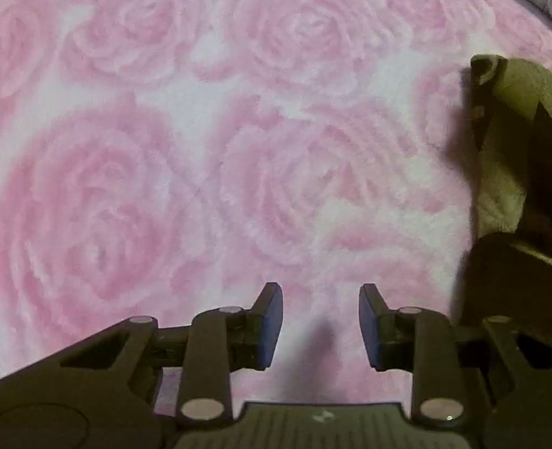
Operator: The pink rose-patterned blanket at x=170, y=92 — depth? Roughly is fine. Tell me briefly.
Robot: 9in, roughly.
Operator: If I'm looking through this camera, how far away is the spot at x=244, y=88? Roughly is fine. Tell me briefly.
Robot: The spot at x=244, y=88 sits about 9in away.
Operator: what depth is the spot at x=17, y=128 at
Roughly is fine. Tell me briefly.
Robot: Somewhere near 7in.
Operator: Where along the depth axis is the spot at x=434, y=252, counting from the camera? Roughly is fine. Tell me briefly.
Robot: Looks like 9in.
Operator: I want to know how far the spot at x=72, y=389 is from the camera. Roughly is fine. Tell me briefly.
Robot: Depth: 3in.
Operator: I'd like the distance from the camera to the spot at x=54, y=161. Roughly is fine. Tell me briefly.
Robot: 7in.
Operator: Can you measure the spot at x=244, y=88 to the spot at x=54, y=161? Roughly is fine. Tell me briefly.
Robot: ~4in
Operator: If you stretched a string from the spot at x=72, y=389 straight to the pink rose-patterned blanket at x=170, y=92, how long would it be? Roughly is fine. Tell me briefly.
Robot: That's roughly 7in.
